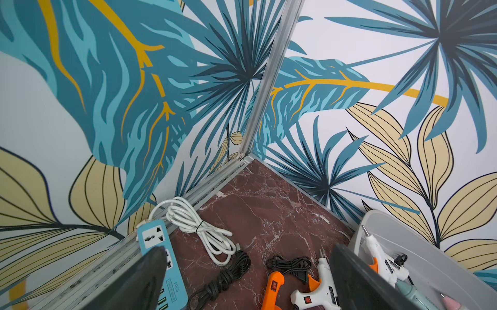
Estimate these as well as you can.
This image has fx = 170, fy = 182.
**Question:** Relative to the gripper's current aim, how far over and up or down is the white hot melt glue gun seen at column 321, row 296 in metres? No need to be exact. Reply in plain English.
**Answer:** Lining the jaws up with the white hot melt glue gun seen at column 321, row 296 requires a translation of 0.15 m to the right and 0.32 m down.

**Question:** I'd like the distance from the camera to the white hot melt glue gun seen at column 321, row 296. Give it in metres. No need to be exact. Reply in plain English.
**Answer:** Along the camera's viewing axis, the white hot melt glue gun seen at column 321, row 296 is 0.36 m out.

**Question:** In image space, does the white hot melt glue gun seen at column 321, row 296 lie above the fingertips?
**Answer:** No.

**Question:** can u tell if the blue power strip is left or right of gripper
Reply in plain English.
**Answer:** Aligning the TCP with the blue power strip requires a shift to the left.

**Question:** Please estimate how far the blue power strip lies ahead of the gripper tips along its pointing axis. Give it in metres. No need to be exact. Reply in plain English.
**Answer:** For the fingertips to be even with the blue power strip, the arm must advance 0.18 m.

